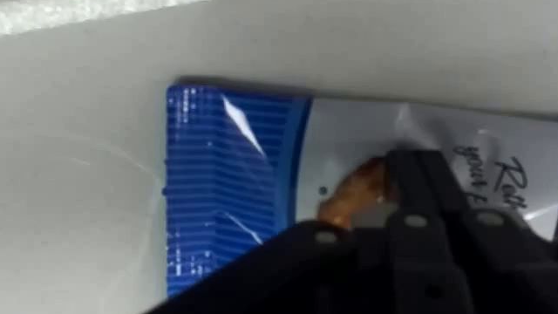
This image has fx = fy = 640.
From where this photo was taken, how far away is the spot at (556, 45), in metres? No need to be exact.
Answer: Depth: 0.17 m.
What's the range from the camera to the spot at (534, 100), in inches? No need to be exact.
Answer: Its depth is about 7 in.
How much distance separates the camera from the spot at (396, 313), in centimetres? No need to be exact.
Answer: That's 9 cm.
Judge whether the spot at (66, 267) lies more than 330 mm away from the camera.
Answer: No.
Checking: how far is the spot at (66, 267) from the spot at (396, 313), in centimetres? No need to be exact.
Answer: Around 13 cm.
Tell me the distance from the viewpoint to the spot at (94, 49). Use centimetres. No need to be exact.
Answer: Maybe 17 cm.
